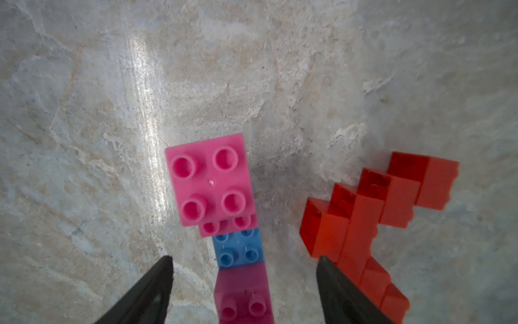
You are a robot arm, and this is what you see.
<question>If a cursor that belongs on the red lego at (434, 171) sat on the blue brick at (238, 247) instead, which way would it be off, left or right?</question>
<answer>Left</answer>
<question>Which side of the red lego at (434, 171) would I tap, right or left as seen in the image, to move it farther from the blue brick at (238, 247)?</question>
<answer>Left</answer>
<question>If this photo were converted to a disparity image with closer points shown lighter, which would be lighter, the red lego at (434, 171) or the square pink plastic brick at (207, 165)?</question>
<answer>The square pink plastic brick</answer>
